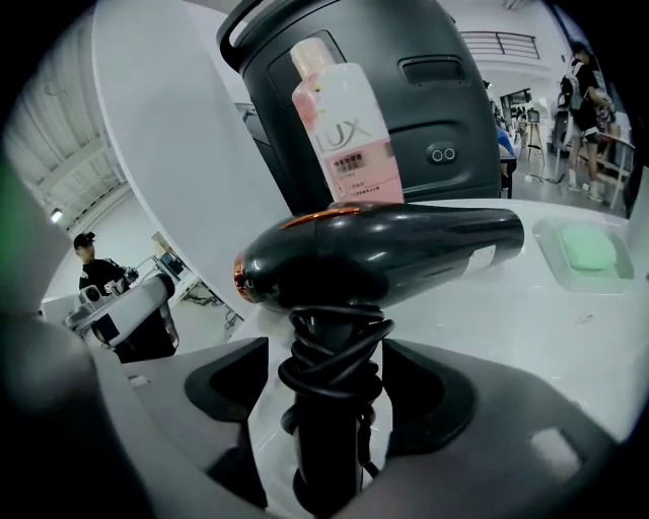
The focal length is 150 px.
Question: Which is nearer in depth, the spot at (262, 164) or the spot at (408, 164)?
Answer: The spot at (408, 164)

Question: Which is nearer in depth, the spot at (206, 187) or the spot at (189, 284)?
Answer: The spot at (206, 187)

Question: Estimate depth: the spot at (220, 338).
Answer: 37.0 centimetres

Question: depth from camera for the spot at (210, 320)
Answer: 35.4 centimetres

Question: Distance between the spot at (206, 187) and the spot at (408, 164) please
Answer: 37.0 centimetres

Question: Could you check if the spot at (275, 206) is closer to the camera than 20 centimetres?
Answer: No

Question: What is the distance between the spot at (220, 338) and the spot at (275, 206), measured point to point?
Answer: 40.0 centimetres

